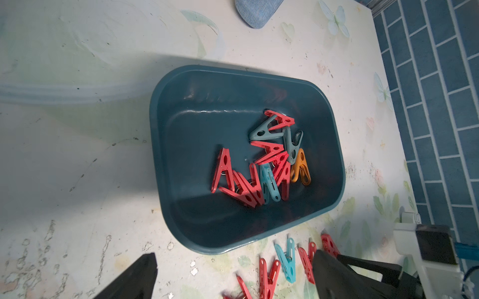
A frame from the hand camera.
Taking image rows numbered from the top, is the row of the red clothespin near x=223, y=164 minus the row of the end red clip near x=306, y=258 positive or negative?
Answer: Negative
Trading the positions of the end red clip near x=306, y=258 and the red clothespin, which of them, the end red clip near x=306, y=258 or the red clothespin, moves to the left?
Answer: The end red clip
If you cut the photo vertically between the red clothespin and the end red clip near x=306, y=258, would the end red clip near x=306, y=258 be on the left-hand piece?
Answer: No
